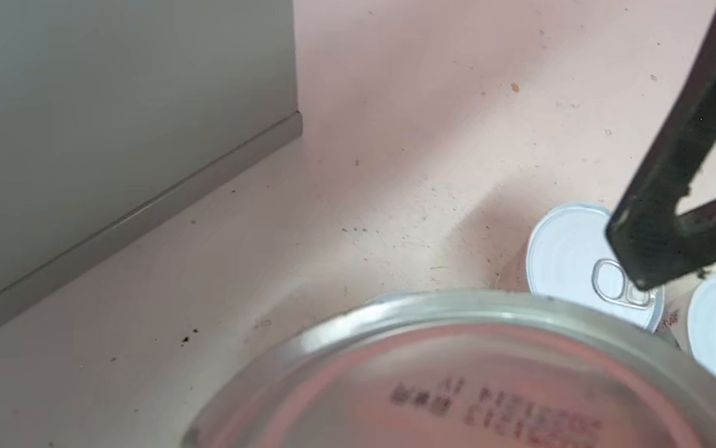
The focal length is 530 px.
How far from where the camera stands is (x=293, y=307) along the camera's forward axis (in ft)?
0.992

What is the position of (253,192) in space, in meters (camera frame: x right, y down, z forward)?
(-0.055, -0.019, 0.329)

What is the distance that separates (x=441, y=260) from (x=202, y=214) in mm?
135

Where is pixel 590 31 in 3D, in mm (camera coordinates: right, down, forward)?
(194, -150, 401)

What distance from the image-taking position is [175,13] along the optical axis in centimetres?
21.8

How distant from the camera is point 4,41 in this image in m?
0.188

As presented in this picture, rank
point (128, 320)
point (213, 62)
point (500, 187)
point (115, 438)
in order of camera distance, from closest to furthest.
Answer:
point (213, 62)
point (115, 438)
point (128, 320)
point (500, 187)

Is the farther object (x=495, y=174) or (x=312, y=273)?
(x=495, y=174)

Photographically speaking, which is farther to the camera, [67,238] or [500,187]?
[500,187]

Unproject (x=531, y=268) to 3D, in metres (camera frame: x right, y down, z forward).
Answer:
(0.086, 0.020, 0.251)

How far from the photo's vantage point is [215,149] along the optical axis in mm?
303

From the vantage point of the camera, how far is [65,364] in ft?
0.951

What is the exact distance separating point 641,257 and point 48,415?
268mm

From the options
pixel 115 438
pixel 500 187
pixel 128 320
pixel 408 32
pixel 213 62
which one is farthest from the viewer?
pixel 408 32

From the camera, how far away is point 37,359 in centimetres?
29.1

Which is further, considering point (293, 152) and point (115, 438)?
point (293, 152)

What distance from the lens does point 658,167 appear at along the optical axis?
9.5 cm

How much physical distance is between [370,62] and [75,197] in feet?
0.626

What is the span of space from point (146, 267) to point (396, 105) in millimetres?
169

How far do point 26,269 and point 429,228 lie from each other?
19.1 cm

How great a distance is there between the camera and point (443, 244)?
1.049 ft

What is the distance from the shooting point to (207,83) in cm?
25.9

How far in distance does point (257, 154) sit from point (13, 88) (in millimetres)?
138
